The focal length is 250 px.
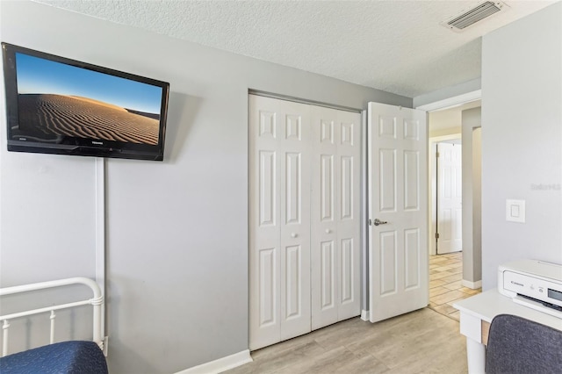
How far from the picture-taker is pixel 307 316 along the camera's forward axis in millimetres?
2203

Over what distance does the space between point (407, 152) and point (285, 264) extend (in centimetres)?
167

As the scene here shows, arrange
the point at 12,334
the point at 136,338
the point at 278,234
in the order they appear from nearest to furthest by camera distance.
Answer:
the point at 12,334
the point at 136,338
the point at 278,234

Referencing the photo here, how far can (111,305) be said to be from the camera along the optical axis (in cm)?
148

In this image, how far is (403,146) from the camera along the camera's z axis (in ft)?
8.35

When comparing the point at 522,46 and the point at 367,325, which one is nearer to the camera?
the point at 522,46

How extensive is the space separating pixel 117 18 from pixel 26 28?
423mm

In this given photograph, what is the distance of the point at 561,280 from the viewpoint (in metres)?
1.07

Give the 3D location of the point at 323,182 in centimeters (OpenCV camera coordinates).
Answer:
(38, -4, 228)

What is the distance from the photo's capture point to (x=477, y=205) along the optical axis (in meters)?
3.30

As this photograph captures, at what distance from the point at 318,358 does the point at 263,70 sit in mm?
2237

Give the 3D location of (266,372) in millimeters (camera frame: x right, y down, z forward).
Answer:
(-102, 1304, 1775)

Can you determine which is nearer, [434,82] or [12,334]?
[12,334]

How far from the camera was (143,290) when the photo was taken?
1.56 meters

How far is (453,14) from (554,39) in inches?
20.5

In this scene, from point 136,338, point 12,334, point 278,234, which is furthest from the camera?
point 278,234

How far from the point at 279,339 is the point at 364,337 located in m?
0.74

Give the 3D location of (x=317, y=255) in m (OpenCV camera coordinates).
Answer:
(0.33, 0.61, 2.26)

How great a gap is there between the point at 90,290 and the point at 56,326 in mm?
212

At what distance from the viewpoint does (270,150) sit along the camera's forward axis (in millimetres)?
2039

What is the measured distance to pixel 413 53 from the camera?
6.04ft

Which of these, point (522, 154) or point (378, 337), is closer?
point (522, 154)

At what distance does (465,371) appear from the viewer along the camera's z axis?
175 cm
